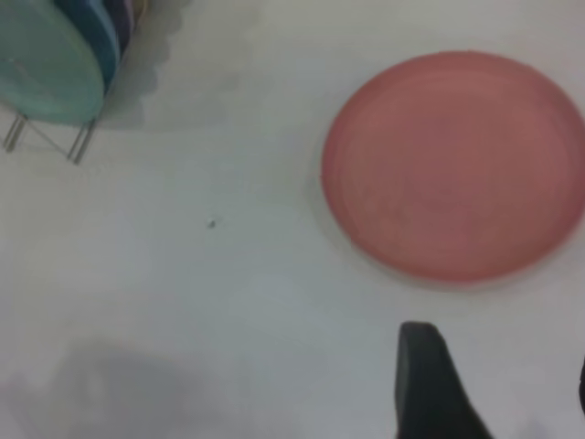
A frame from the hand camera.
Out of the pink plate seen at (454, 165) and pixel (564, 425), which one is the farther away? Format: JSON
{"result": "pink plate seen at (454, 165)"}

Work out how far pixel (21, 15) is from the camera's viewpoint. [inches] Format: JSON
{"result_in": 17.3}

What depth does the camera see pixel (134, 257) at? [inches] Format: JSON
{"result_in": 19.4}

ok so pixel (151, 61) and pixel (111, 336), which one is further away from the camera in this shot
Format: JSON
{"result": "pixel (151, 61)"}

Estimate how far from the lens pixel (202, 113) is. [inches] Format: JSON
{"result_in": 21.4}

Kindly provide the distance between pixel (564, 425) and the pink plate seen at (454, 165). [inches] Format: JSON
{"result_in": 8.1}

Tell me how far it is between pixel (202, 113) and pixel (134, 257). [inches] Format: JSON
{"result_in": 6.1}

depth from camera for pixel (74, 280)
[inches] Format: JSON
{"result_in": 19.5}

